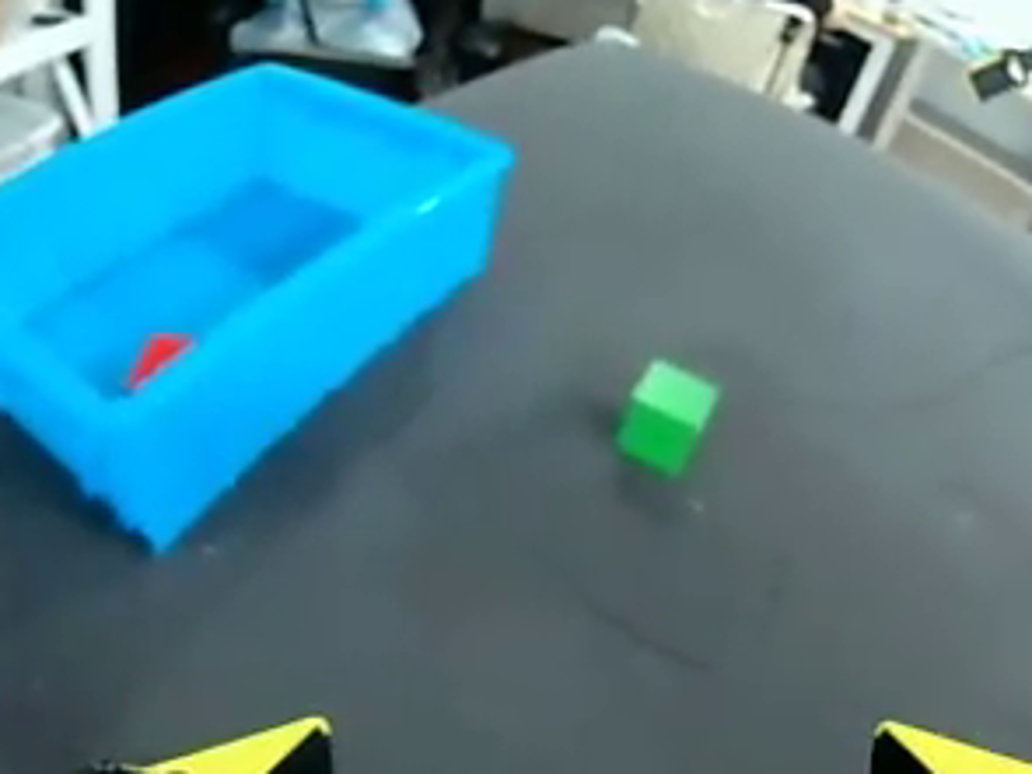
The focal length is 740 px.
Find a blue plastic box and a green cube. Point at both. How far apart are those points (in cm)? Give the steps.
Blue plastic box: at (278, 215), depth ≈ 35.7 cm
Green cube: at (666, 411), depth ≈ 29.1 cm
Difference across the image ≈ 23.0 cm
Depth difference = 35.7 - 29.1 = 6.6 cm
Total distance = √(difference across the image² + depth difference²) = √(23.0² + 6.6²) = 23.9 cm
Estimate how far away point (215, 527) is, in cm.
23.2
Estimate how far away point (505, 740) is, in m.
0.213
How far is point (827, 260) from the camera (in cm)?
49.0
